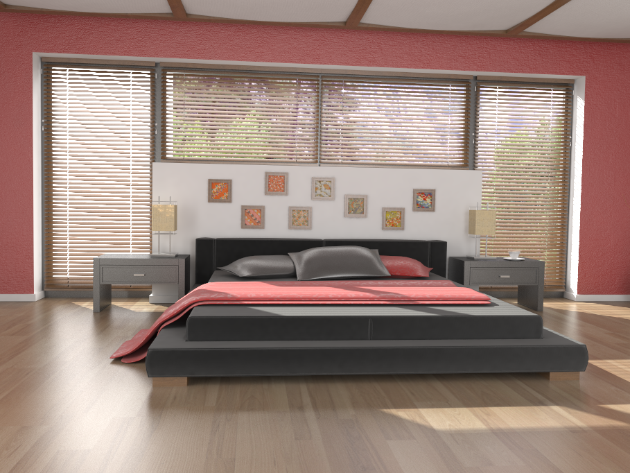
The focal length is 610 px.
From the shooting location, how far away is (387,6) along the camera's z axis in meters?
4.57

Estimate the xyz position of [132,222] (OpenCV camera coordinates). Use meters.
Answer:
(-1.63, -0.13, 5.52)

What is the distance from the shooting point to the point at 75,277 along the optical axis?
5.49m

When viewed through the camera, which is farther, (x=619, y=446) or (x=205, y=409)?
(x=205, y=409)

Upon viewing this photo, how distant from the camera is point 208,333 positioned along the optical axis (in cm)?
306

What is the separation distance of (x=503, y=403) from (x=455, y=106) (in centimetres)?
367

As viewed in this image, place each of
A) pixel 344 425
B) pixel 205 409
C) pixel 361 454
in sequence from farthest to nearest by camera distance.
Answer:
pixel 205 409
pixel 344 425
pixel 361 454

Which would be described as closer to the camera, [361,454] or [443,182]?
[361,454]

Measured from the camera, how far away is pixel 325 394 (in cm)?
283

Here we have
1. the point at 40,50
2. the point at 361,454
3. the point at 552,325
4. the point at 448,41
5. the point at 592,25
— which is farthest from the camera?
the point at 448,41

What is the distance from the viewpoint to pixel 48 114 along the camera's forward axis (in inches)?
212

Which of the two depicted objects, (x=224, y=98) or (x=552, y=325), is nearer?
(x=552, y=325)

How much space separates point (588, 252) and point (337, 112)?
2.70 meters

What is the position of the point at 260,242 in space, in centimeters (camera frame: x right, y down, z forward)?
(-46, 5, 516)

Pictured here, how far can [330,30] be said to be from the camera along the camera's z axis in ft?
17.7

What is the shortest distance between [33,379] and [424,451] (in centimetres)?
194

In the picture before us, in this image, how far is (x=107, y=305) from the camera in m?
5.05

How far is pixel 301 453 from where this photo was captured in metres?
2.17

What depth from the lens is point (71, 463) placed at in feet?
6.75

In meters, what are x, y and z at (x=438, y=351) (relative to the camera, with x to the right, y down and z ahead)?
(0.61, 0.57, 3.02)

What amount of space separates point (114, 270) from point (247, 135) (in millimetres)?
1695

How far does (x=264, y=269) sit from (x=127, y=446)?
95.5 inches

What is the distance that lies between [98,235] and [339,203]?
7.10 ft
